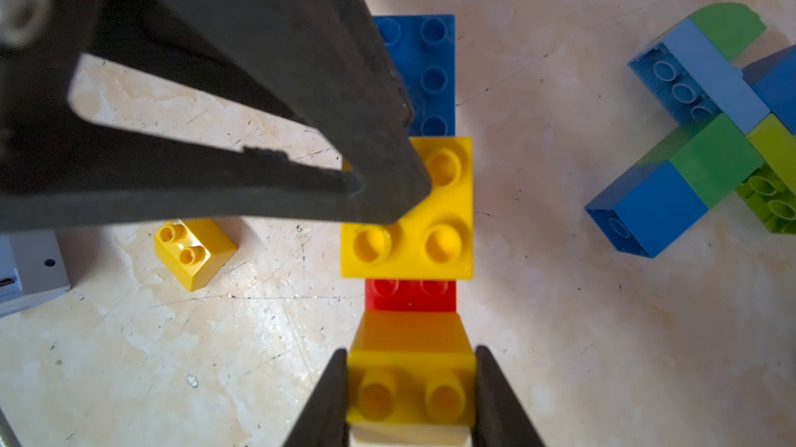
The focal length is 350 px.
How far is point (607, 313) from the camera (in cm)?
20.6
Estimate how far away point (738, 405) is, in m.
0.199
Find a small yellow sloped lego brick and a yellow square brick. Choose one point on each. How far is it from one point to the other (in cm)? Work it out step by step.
Small yellow sloped lego brick: at (194, 249), depth: about 18.6 cm
Yellow square brick: at (411, 358), depth: about 8.5 cm
Gap across the image: about 11.3 cm
Depth gap = 18.6 - 8.5 = 10.1 cm
Distance = sqrt(gap across the image^2 + depth gap^2) = sqrt(11.3^2 + 10.1^2) = 15.2 cm
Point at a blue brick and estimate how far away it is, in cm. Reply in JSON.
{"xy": [418, 38], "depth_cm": 12.4}
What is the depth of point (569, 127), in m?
0.217
